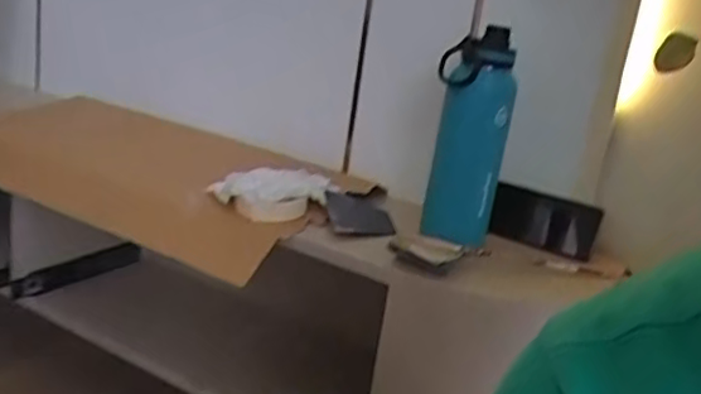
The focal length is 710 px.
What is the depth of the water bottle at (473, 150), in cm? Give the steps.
Endpoints: (489, 24), (462, 246)
Actual size ≈ 29.3 cm
Size in pixels = sqrt((489 - 462)^2 + (246 - 24)^2) = 224 px
Depth = focal length * actual size / size in pixels = 710 * 29.3 / 224 = 92.9 cm
